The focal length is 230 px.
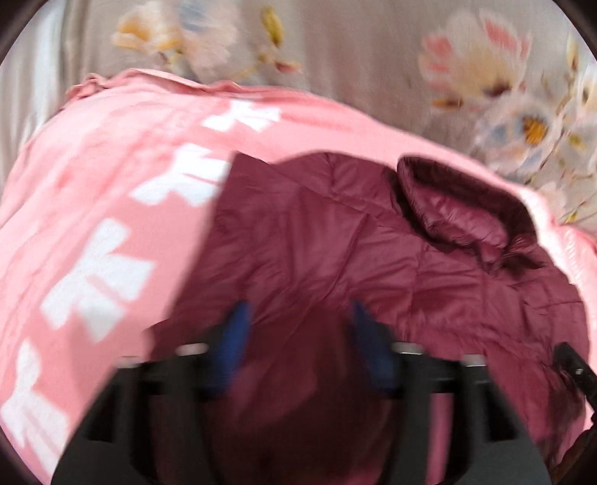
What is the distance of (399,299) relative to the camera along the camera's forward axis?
0.512ft

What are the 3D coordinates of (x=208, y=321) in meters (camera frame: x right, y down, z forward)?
(-0.054, 0.047, 0.125)

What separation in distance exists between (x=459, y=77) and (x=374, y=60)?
5.16 inches

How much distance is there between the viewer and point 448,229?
191 millimetres

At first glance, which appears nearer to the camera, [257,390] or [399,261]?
[257,390]

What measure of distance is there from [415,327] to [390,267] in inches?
2.03

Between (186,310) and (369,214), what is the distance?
0.167m

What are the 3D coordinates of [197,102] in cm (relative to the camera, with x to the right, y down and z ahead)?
(-16.0, -22.1, 29.6)

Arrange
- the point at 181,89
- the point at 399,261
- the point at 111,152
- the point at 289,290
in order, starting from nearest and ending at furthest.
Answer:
the point at 289,290 → the point at 399,261 → the point at 111,152 → the point at 181,89

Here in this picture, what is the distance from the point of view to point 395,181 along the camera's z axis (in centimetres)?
23.7

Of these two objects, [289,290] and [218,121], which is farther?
[218,121]

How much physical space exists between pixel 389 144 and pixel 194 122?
279 mm

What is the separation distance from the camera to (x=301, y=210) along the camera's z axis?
7.36 inches

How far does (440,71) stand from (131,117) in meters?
0.440

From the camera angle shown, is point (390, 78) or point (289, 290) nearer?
point (289, 290)

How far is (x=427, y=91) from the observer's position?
10.20 inches

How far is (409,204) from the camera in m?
0.214

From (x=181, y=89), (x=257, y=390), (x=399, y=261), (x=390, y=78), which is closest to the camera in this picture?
(x=257, y=390)

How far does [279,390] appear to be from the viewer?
0.107m

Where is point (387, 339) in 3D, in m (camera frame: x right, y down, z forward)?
(0.036, 0.039, 0.084)

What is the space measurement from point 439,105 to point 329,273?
0.328 metres

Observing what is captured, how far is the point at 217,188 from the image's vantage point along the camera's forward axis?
0.728ft

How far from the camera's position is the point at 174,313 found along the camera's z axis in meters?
0.126
